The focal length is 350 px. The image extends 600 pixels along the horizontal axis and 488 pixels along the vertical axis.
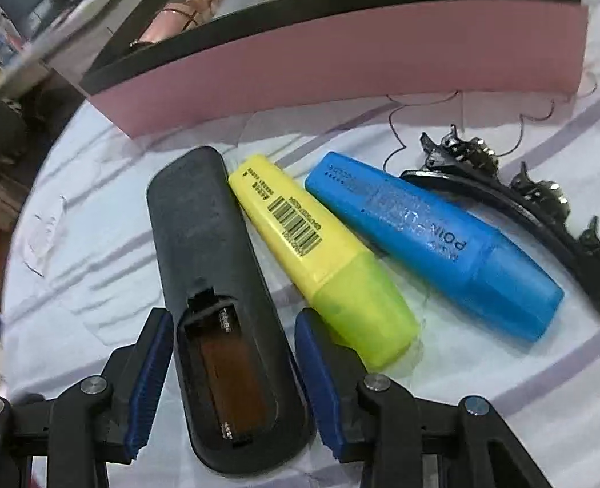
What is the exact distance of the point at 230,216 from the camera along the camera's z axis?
0.464 feet

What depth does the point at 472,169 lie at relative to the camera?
111 millimetres

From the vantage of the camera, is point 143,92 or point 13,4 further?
point 13,4

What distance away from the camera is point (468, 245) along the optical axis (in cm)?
9.8

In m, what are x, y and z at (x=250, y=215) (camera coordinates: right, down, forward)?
(-0.020, -0.011, 0.142)

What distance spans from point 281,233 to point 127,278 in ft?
0.286

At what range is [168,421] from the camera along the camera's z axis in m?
0.118

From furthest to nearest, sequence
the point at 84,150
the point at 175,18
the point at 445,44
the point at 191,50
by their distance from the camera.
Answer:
the point at 84,150 > the point at 175,18 > the point at 191,50 > the point at 445,44

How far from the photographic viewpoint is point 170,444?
0.371 ft

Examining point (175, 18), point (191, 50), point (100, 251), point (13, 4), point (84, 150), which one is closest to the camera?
point (191, 50)

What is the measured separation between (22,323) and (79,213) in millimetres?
88

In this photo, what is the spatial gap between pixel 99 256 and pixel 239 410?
12.8 centimetres

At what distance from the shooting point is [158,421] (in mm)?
119

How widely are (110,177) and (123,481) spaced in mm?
184

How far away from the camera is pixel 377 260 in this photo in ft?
0.365

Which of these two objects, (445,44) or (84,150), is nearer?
(445,44)

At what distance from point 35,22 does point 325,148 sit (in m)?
1.917

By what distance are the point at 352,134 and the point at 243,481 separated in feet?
0.472

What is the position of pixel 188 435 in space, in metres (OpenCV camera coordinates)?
(-0.038, 0.072, 0.113)

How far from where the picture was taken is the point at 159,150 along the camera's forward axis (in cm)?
19.8

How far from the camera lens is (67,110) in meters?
1.159

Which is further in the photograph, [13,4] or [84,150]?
[13,4]

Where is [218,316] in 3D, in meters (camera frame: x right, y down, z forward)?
(-0.028, 0.025, 0.119)
